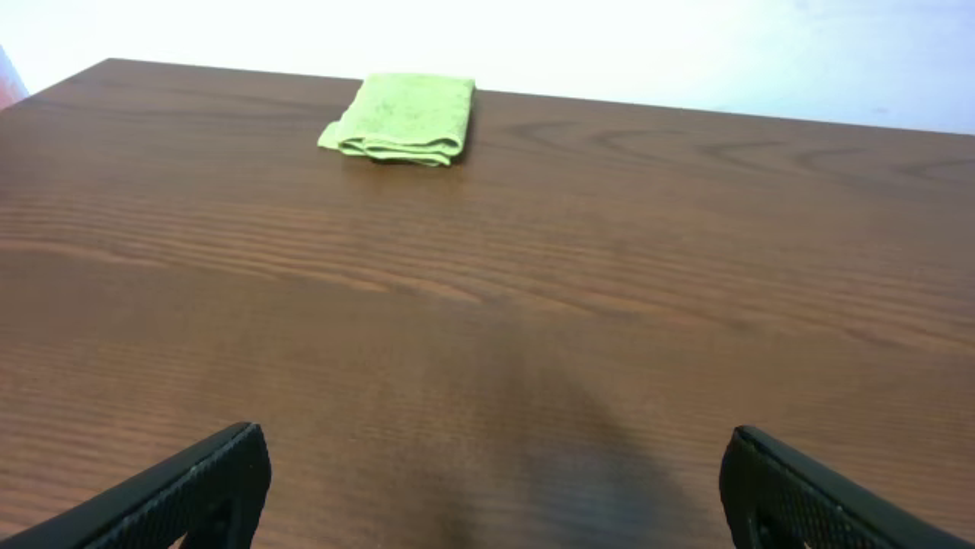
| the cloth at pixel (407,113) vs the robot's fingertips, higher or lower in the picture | Higher |
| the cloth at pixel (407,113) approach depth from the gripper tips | 41.6 cm |
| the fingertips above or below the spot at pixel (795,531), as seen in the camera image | Above |
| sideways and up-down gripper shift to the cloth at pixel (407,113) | Left: 8.0 cm, then up: 0.4 cm |
